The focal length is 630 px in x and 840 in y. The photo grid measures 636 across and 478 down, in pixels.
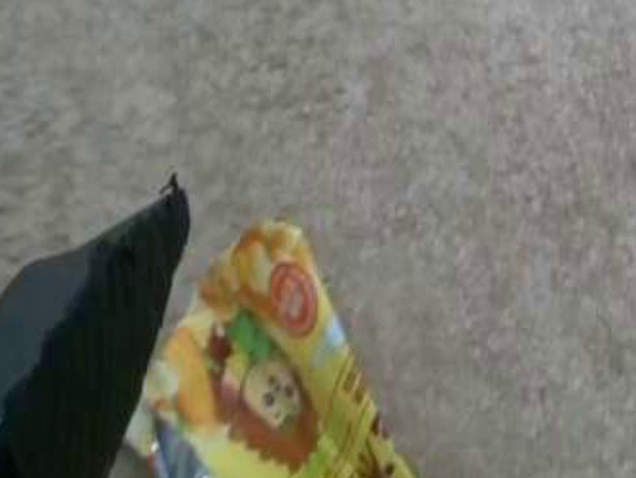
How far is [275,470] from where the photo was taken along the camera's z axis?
18.1 cm

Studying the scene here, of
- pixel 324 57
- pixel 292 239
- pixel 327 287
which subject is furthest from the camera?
pixel 324 57

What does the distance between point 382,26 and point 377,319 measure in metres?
0.12

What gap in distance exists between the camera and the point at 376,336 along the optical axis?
0.746 feet

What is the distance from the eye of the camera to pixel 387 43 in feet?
0.95

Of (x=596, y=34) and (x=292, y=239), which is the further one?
(x=596, y=34)

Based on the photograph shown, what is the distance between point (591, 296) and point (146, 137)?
0.602ft

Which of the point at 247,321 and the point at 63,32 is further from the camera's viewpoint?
the point at 63,32

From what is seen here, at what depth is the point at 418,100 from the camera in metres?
0.28

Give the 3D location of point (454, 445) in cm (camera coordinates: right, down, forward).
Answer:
(4.8, 5.4, 21.5)

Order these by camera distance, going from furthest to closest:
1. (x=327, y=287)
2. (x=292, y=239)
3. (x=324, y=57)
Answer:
(x=324, y=57)
(x=327, y=287)
(x=292, y=239)

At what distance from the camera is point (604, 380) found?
0.23 meters

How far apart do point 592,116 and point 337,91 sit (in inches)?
4.94

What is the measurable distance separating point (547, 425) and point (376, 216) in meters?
0.09

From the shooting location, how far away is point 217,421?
7.28 inches

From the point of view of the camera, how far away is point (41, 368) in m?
0.08

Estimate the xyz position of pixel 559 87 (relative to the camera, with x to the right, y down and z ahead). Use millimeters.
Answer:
(119, -56, 294)

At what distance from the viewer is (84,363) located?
0.291ft

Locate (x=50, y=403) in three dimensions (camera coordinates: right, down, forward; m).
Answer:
(-0.032, 0.015, 0.081)

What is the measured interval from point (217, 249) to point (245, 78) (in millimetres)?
65

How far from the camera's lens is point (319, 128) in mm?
263

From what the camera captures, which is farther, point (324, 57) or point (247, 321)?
point (324, 57)

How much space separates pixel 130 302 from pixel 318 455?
100 mm
